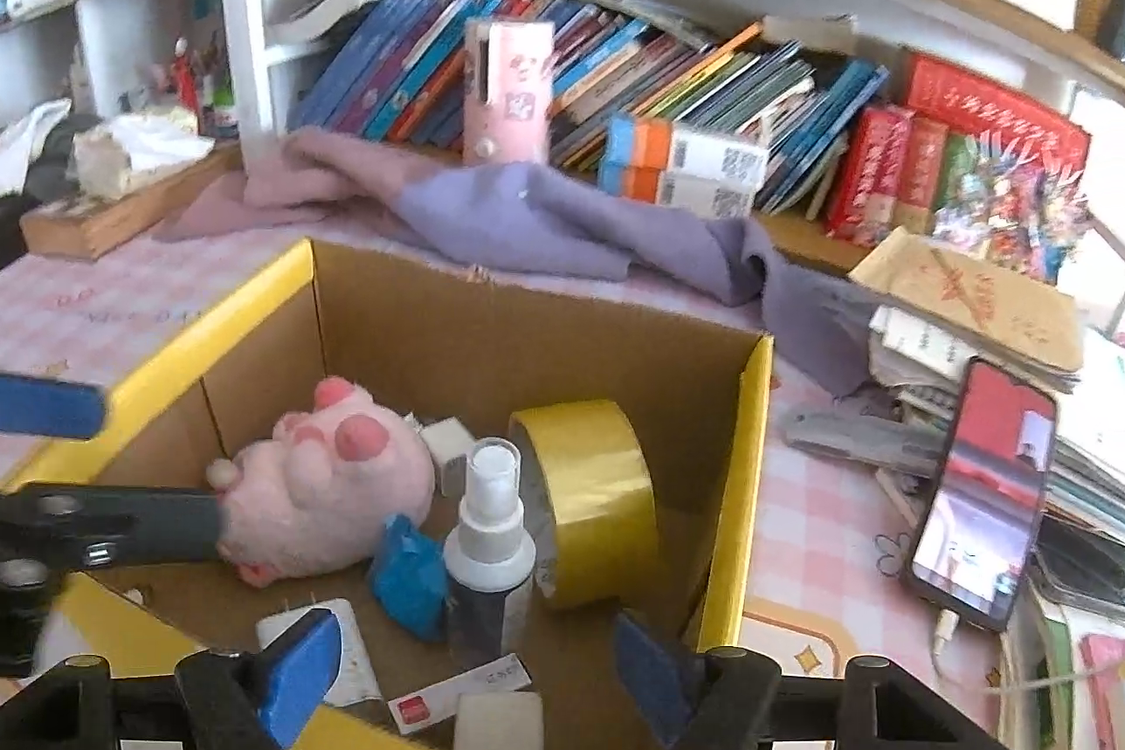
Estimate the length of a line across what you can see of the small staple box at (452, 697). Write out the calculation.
Physical size ≈ 5.5 cm
Edge pixels: (394, 721), (526, 669)
Apparent size = √((526 − 394)² + (721 − 669)²) = 142 px
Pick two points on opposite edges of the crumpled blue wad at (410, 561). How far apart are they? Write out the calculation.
Physical size ≈ 4.6 cm
Edge pixels: (405, 629), (413, 524)
Apparent size = √((413 − 405)² + (629 − 524)²) = 105 px
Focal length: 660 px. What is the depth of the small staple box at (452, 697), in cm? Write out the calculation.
Depth = focal length × physical size ÷ apparent size = 660 × 5.5 ÷ 142 = 25.6 cm
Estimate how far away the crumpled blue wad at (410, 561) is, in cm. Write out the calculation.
Depth = focal length × physical size ÷ apparent size = 660 × 4.6 ÷ 105 = 28.9 cm
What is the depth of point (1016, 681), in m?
0.240
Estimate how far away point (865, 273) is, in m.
0.384
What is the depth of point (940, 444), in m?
0.336
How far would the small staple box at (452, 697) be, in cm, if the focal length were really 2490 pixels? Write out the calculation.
Depth = focal length × physical size ÷ apparent size = 2490 × 5.5 ÷ 142 = 96.4 cm
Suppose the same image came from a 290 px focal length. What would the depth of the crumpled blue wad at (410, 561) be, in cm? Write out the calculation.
Depth = focal length × physical size ÷ apparent size = 290 × 4.6 ÷ 105 = 12.7 cm
